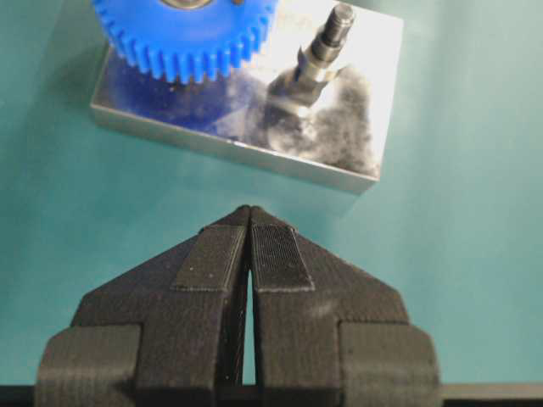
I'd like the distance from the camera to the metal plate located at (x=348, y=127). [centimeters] Roughly 27.8 centimeters.
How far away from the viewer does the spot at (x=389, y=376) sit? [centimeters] Roughly 7.2 centimeters.
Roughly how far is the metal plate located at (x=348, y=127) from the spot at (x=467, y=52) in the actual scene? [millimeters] Roughly 111 millimeters.
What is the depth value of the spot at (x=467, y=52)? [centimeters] Roughly 33.1 centimeters.
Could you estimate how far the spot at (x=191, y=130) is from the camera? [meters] Roughly 0.264 meters.
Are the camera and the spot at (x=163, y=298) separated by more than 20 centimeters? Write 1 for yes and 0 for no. 0
